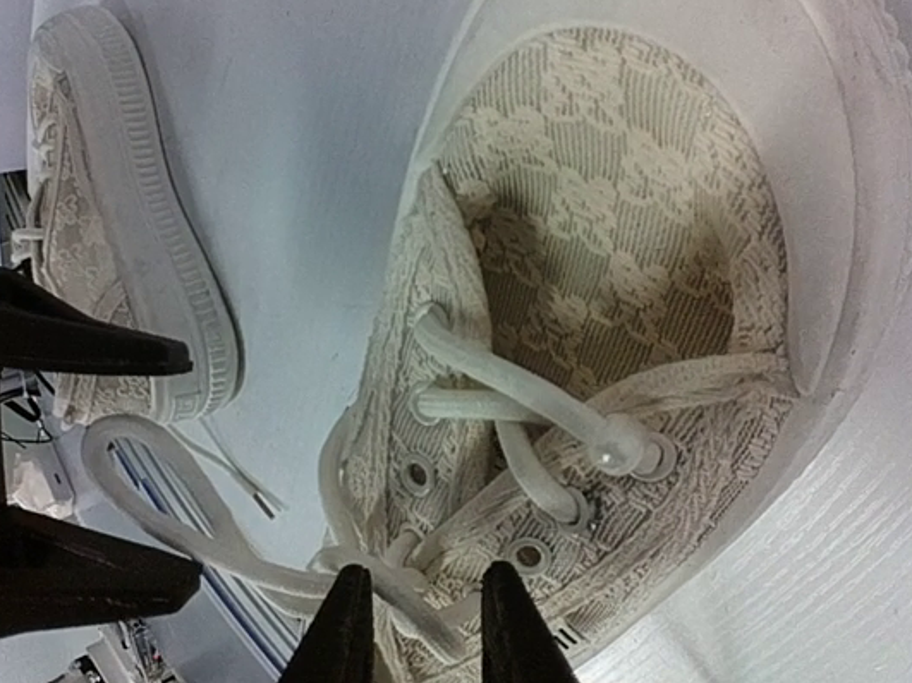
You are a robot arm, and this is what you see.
I want to know the distance between the gripper fingertips and the shoe at (107, 241).
220 mm
I want to know the distance between the gripper fingertips and the sole at (169, 280).
205 mm
